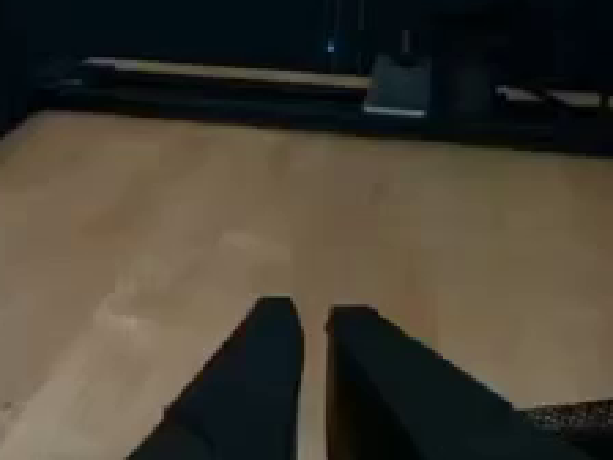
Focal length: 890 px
Does point (x=324, y=217) appear closer to the camera than point (x=513, y=45) in this picture?
Options: No | Yes
Yes
In the actual world, point (x=431, y=34) is how far from point (x=324, y=217)?
Options: 230 millimeters | 119 millimeters
230 millimeters
is point (x=409, y=266) more distant from the lens than point (x=36, y=447)
Options: Yes | No
Yes
Length of the straight line joining point (x=513, y=45) and point (x=335, y=99)?
Options: 91 millimeters | 154 millimeters
154 millimeters
Give the depth of point (x=431, y=34) relative to the camera.
Options: 730 millimeters | 200 millimeters | 105 millimeters | 382 millimeters
730 millimeters
